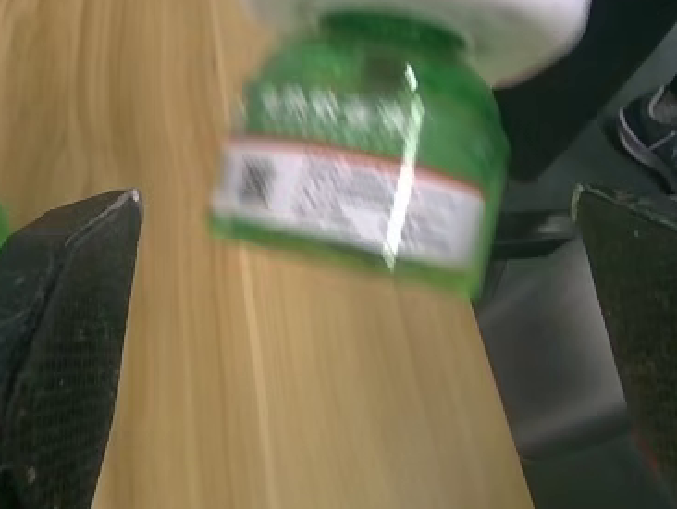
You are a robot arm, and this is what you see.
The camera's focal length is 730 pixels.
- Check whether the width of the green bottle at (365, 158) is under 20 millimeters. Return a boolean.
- false
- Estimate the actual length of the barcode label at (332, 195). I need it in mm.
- 34 millimeters
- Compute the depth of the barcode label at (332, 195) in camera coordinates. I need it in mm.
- 90 millimeters
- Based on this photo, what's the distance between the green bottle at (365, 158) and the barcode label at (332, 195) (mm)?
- 6 millimeters
